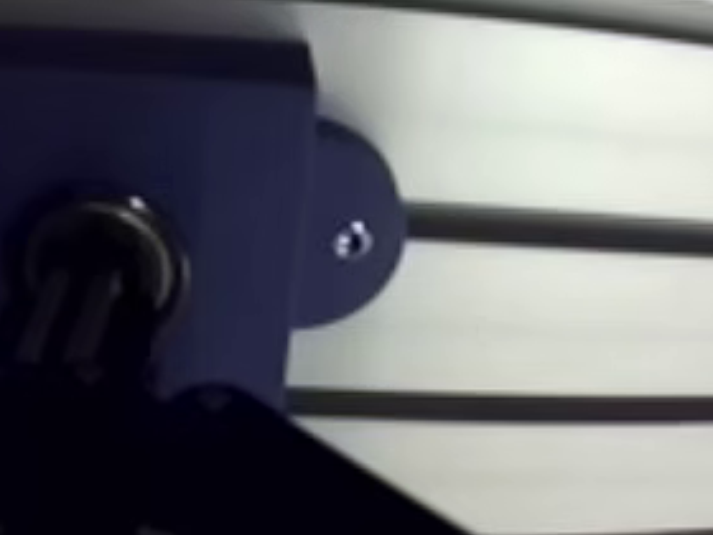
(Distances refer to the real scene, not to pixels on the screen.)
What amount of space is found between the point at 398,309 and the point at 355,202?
0.136 feet

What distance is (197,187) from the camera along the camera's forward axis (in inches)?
6.52

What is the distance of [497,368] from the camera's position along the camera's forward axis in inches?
9.04

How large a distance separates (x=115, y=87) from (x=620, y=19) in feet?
0.34

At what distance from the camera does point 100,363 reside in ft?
0.45

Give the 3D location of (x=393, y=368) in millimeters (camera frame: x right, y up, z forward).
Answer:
(9, -23, 226)

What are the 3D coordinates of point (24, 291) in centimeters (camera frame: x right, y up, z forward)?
(-5.8, -0.5, 16.5)

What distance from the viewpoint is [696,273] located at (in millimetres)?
222

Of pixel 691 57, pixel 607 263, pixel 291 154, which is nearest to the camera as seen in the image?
pixel 291 154

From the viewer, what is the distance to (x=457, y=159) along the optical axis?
200 millimetres

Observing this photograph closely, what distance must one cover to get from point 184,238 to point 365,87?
0.05m

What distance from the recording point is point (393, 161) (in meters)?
0.20

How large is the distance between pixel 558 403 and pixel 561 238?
5.0 cm

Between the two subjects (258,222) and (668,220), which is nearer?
(258,222)

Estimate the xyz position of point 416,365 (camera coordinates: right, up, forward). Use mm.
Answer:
(14, -23, 226)

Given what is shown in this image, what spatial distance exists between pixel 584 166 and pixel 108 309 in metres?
0.11

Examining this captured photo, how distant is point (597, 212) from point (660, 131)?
0.02 metres

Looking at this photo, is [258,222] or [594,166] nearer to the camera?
[258,222]

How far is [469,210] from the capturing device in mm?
213

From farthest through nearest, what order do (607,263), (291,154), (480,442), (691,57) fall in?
(480,442) > (607,263) > (691,57) > (291,154)

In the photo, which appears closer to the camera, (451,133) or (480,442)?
(451,133)

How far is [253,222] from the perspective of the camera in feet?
0.56

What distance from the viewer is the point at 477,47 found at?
0.618ft
